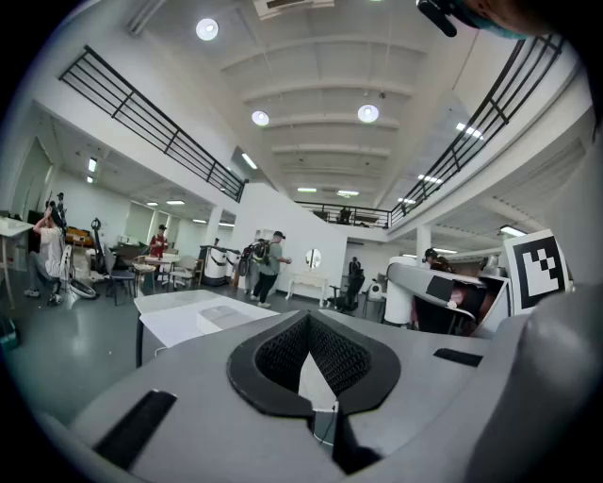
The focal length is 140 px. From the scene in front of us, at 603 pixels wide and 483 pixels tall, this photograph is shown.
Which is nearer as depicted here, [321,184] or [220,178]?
[220,178]

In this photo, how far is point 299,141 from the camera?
5559mm

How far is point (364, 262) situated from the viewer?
6002mm

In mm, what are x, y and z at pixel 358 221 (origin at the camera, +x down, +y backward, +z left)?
(-838, -5960, -2387)

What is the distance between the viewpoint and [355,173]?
6747mm

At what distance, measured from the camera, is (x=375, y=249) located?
19.905 feet

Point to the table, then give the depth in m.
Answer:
(188, 316), 0.608 m

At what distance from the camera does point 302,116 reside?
4.342 meters

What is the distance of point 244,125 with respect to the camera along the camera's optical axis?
4.251 metres

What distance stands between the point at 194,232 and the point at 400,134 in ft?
35.501

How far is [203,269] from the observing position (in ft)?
10.596

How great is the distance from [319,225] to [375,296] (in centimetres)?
252.5

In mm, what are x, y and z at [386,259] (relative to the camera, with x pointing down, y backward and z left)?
(895, -5961, -3798)

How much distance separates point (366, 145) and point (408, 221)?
374.3 centimetres

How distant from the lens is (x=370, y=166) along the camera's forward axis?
6056mm

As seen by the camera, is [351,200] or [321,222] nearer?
[321,222]

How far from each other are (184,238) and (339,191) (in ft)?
31.356

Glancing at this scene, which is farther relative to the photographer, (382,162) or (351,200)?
(351,200)
